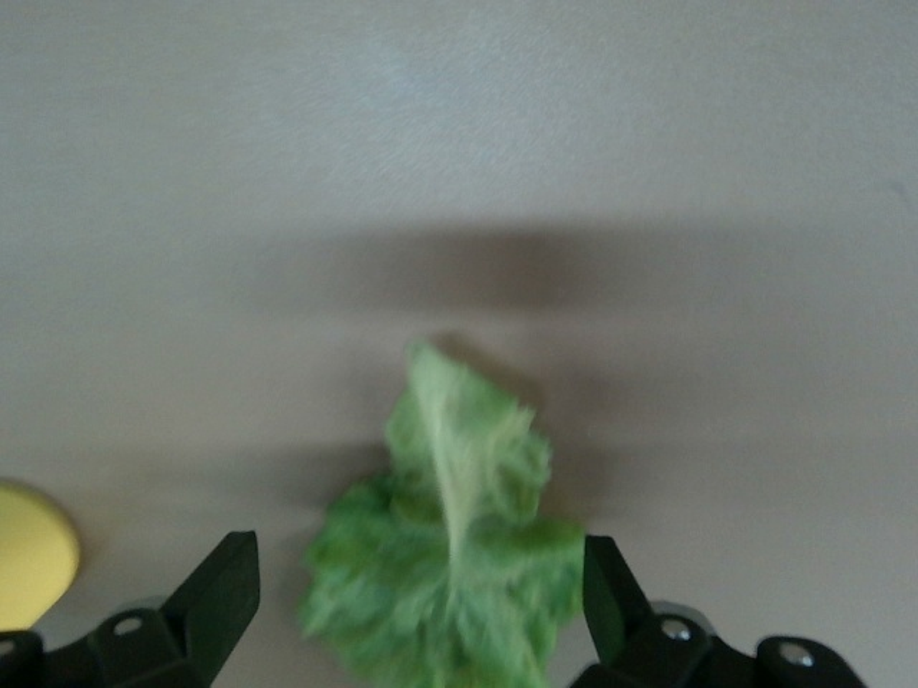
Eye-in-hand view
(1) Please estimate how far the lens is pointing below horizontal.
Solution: around 74 degrees
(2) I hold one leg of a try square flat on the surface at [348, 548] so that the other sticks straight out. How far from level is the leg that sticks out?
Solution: around 51 degrees
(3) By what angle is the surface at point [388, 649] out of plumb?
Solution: around 79 degrees
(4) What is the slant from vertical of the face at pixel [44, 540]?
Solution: around 2 degrees
